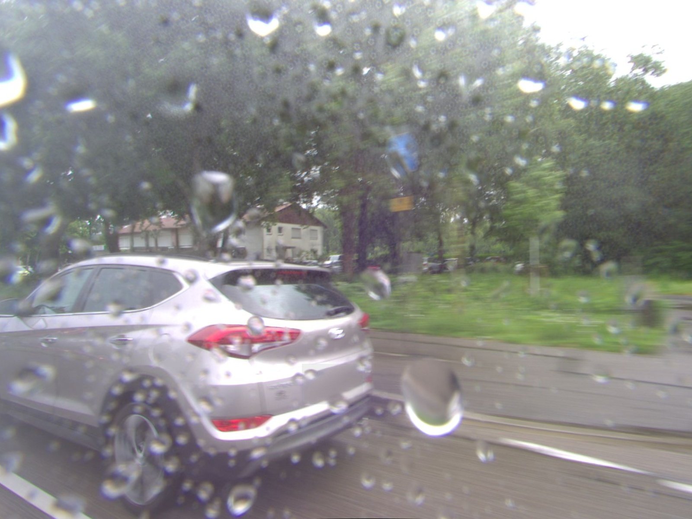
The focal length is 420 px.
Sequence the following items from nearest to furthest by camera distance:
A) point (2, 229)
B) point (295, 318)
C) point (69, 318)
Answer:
point (295, 318) < point (69, 318) < point (2, 229)

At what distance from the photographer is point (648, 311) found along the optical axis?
7.62 m

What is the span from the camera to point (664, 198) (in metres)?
22.2

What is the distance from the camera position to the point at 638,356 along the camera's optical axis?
6475mm

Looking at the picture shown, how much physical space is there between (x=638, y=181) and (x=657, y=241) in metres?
3.32

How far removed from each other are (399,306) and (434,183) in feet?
22.9

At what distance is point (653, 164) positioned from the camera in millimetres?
22144

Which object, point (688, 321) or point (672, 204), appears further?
point (672, 204)

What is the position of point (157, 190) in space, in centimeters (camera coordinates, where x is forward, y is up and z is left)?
(1540, 232, 665)

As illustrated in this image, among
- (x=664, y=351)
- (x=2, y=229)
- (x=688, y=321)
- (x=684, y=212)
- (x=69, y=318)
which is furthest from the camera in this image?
(x=2, y=229)

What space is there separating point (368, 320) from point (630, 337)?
21.6ft

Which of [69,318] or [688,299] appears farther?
[688,299]

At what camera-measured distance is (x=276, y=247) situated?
5510 centimetres

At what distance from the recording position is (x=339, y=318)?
262 cm

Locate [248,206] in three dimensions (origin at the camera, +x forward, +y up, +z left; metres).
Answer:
(25.54, 3.03, 5.75)

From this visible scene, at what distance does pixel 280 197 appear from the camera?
12.7 metres

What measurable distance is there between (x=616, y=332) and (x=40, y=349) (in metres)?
8.11

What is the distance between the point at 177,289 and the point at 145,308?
51 cm

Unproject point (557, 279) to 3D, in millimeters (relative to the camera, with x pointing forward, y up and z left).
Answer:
(23453, -1081, -11982)

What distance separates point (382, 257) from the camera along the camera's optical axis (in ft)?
201

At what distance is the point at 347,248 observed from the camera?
19803 mm

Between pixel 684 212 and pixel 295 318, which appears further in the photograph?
pixel 684 212

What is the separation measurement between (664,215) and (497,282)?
395 inches
